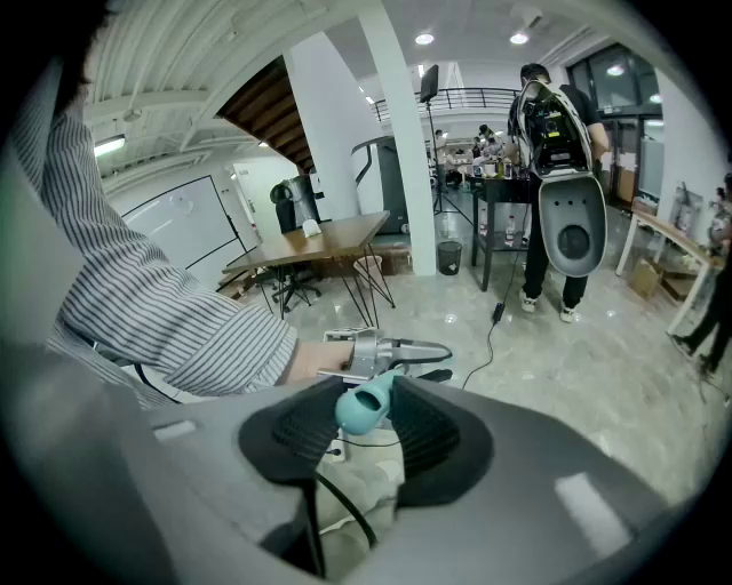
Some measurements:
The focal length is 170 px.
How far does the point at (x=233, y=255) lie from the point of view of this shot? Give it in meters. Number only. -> 2.131
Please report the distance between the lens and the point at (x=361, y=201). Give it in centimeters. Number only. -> 187.3
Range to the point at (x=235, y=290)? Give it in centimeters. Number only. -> 224.8
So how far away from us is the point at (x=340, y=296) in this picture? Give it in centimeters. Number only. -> 167.0
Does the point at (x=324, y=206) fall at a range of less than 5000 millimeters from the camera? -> yes
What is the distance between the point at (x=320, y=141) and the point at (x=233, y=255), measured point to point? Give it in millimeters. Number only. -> 1940
